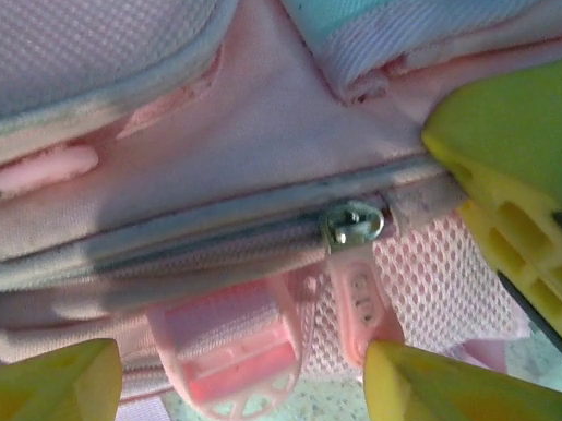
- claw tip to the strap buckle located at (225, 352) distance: 0.007 m
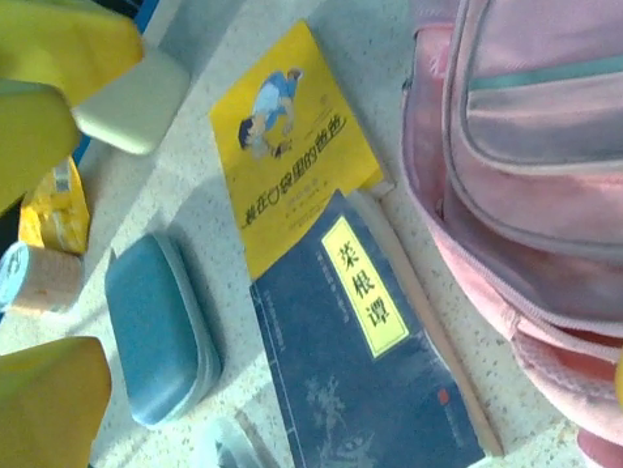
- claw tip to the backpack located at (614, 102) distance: 0.191 m
